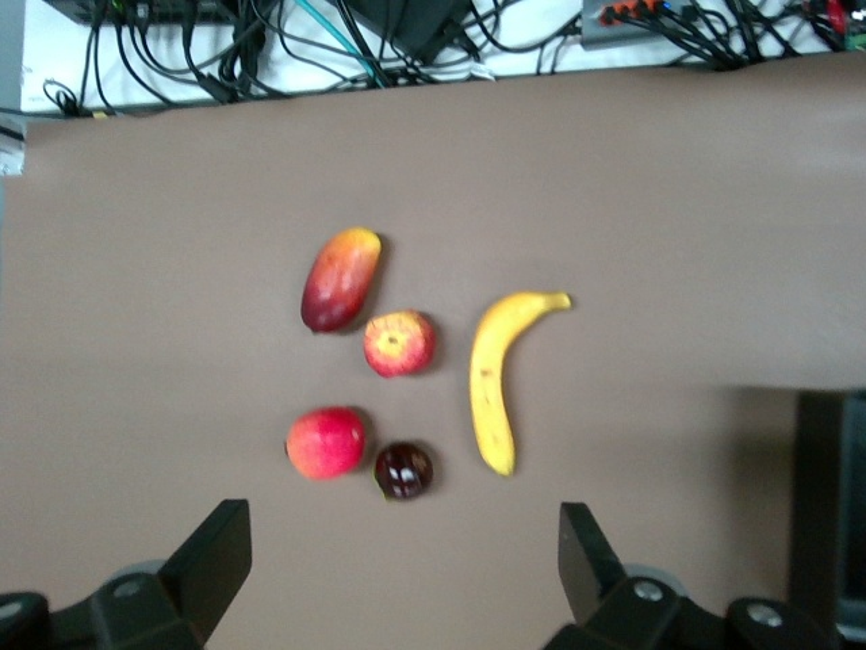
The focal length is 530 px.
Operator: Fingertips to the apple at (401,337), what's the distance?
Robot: 35.0cm.
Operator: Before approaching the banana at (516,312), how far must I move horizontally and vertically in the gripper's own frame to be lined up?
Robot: 8.7cm right, then 4.9cm up.
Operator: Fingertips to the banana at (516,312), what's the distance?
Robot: 37.0cm.
